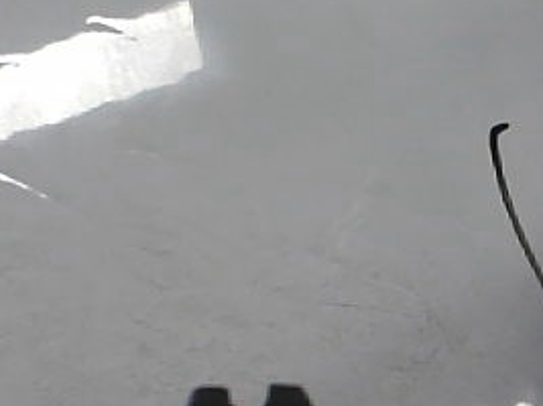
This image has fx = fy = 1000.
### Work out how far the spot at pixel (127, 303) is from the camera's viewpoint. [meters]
0.29 m, roughly.

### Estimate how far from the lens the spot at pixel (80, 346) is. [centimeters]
Depth: 28 cm.

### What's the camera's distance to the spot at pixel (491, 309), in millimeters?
Estimated at 337 mm.

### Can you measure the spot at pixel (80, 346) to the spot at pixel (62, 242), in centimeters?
The distance is about 3 cm.

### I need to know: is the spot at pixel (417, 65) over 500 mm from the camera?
nope

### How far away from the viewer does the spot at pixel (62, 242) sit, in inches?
Somewhere near 11 in.

